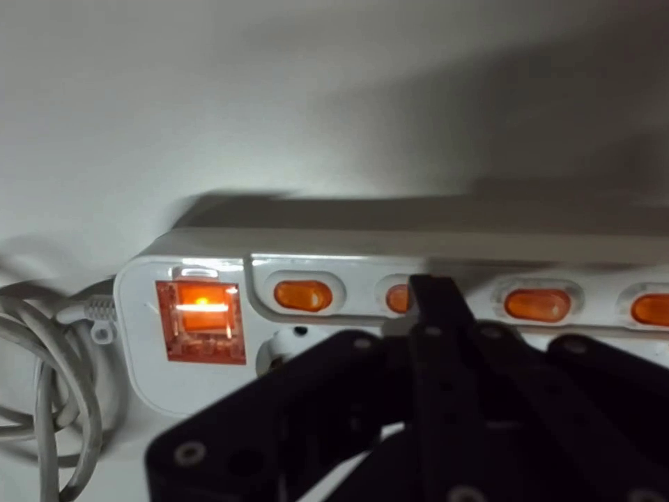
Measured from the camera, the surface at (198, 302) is 19.7 centimetres away.
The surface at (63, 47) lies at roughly 20.9 centimetres from the camera.
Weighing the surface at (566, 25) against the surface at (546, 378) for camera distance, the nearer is the surface at (546, 378).
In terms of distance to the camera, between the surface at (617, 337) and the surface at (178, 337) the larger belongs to the surface at (178, 337).
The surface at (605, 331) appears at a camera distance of 17.8 centimetres.
